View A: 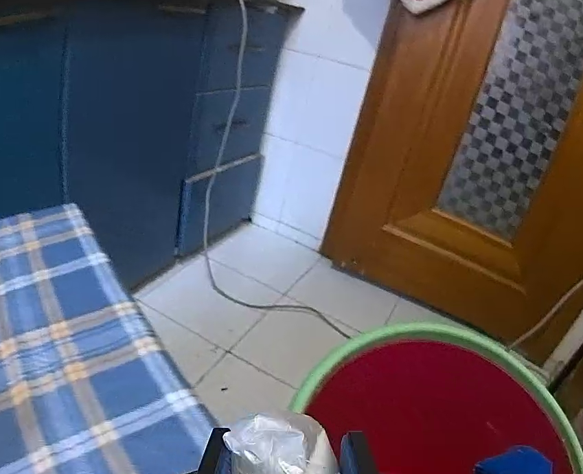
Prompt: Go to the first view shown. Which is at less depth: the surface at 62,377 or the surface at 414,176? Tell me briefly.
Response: The surface at 62,377, by the look of it.

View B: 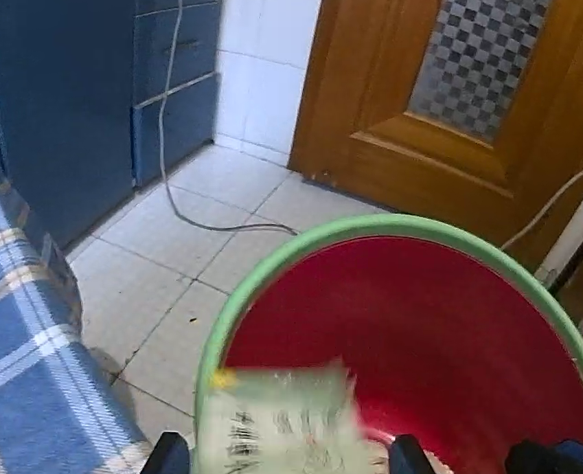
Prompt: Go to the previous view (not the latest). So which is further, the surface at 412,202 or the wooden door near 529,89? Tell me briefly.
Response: The surface at 412,202, it's more distant.

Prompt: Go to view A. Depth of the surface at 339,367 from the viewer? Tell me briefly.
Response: Roughly 30.7 centimeters.

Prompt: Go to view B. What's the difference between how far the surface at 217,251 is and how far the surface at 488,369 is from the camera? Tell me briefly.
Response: 74.3 centimeters, approximately.

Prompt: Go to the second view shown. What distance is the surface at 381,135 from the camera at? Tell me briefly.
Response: It's about 115.6 centimeters away.

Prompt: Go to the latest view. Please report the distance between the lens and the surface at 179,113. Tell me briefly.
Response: The surface at 179,113 sits about 117.3 centimeters away.

